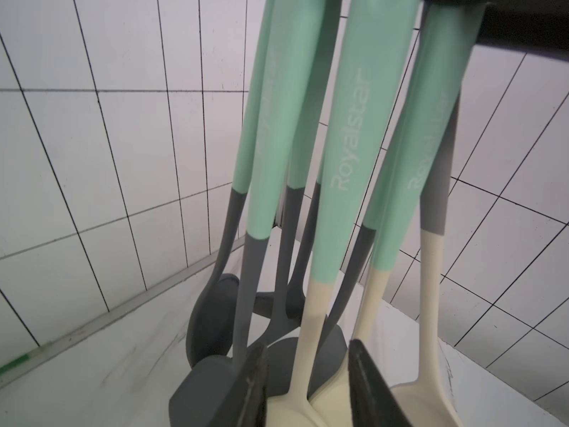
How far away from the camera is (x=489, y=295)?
383 mm

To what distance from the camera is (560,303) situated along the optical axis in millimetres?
319

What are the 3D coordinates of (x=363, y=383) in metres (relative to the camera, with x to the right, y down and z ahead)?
(0.024, 0.048, 0.070)

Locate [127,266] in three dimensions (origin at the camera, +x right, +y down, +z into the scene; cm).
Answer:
(-25.5, 8.1, 41.6)

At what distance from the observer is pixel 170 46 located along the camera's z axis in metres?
0.328

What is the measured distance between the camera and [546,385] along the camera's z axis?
363 millimetres

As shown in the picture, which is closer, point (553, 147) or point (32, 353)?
point (553, 147)

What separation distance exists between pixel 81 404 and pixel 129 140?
0.983ft

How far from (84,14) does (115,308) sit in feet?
1.153

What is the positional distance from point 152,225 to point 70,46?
0.237m

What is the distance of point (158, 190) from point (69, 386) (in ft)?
0.826

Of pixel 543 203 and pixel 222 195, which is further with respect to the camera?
pixel 222 195

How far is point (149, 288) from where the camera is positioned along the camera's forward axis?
0.460 meters

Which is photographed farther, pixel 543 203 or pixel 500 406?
pixel 500 406

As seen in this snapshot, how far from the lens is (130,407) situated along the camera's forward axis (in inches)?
11.60

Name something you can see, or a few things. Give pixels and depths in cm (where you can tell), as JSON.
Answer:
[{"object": "spatula", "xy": [317, 293]}, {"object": "hanging utensils", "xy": [269, 147], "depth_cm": 8.6}]

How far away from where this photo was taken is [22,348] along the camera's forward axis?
0.344m

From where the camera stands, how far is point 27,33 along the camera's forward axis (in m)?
0.239
